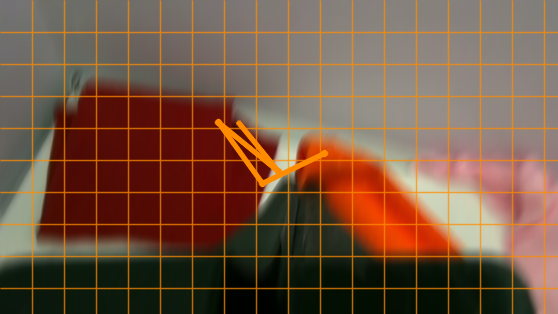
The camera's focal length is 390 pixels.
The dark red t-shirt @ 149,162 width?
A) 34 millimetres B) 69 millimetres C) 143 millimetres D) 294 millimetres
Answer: D
